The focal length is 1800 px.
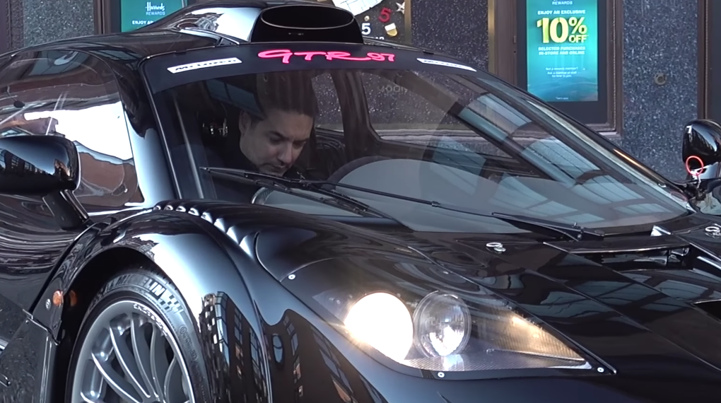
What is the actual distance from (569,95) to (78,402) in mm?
10784

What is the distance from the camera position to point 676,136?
565 inches

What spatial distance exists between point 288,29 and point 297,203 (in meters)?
0.85

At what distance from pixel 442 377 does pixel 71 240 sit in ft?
4.21

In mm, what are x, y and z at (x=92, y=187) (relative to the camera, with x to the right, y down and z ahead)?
(-650, -33, 4371)

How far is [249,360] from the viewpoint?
11.5ft

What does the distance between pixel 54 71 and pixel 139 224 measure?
1089 millimetres

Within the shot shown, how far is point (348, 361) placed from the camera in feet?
11.0

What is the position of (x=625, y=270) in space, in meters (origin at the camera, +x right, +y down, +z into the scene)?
(0.56, 0.15, 3.78)

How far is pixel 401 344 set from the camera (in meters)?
3.35

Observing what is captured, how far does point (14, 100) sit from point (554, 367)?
2.20 metres

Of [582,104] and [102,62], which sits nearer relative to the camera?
[102,62]

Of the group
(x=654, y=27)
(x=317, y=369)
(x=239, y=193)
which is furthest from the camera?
(x=654, y=27)

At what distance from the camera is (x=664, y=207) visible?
4.49 meters

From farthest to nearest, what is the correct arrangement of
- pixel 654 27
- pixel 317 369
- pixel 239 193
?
pixel 654 27 → pixel 239 193 → pixel 317 369

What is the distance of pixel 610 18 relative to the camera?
14390mm

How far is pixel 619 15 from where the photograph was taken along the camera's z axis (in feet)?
47.1

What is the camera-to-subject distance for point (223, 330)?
3565mm

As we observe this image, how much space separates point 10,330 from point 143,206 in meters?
0.51

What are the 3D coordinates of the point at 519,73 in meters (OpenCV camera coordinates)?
(1.28, -1.03, 14.54)

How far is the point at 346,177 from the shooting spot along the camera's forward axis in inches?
170

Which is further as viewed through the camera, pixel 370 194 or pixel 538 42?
pixel 538 42

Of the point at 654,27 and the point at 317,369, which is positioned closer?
the point at 317,369
